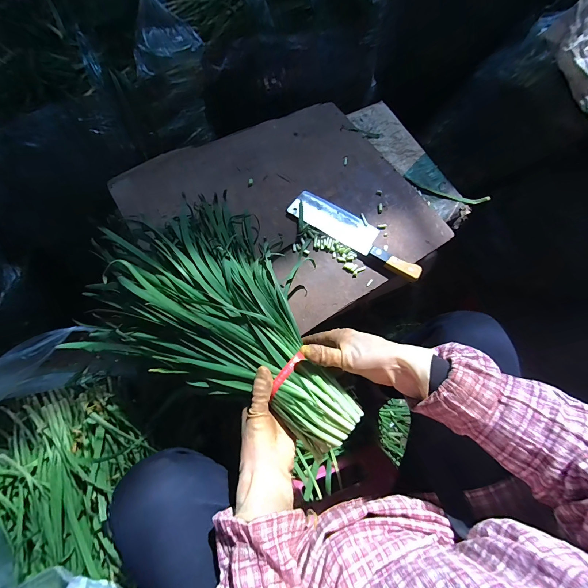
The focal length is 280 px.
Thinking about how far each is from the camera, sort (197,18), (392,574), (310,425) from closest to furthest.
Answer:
(392,574) < (310,425) < (197,18)

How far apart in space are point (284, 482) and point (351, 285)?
1.037 ft

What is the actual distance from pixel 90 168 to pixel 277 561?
0.722 metres

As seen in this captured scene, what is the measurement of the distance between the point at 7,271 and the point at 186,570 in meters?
0.730

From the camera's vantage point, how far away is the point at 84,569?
0.472 m

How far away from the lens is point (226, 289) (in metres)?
0.409

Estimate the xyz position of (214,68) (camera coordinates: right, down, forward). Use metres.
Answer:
(-0.185, -0.524, 0.655)

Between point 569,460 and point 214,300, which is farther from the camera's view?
point 214,300

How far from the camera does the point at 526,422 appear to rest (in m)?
0.283

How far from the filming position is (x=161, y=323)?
40.9 centimetres

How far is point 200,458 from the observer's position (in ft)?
1.346

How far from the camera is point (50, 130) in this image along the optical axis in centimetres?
52.7

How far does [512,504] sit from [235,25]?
95.9 cm

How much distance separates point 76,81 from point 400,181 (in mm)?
642

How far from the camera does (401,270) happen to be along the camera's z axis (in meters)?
0.497

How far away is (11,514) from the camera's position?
18.65 inches

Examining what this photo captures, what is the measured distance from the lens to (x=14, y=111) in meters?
0.511

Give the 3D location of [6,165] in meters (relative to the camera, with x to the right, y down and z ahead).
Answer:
(-0.555, -0.249, 0.544)

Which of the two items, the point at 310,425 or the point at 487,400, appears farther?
the point at 310,425

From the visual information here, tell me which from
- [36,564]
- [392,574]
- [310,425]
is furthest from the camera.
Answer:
[36,564]

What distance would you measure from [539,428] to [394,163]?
0.533 m

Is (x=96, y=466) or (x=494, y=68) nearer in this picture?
(x=96, y=466)

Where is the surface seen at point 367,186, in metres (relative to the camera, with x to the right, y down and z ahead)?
(0.150, -0.217, 0.571)
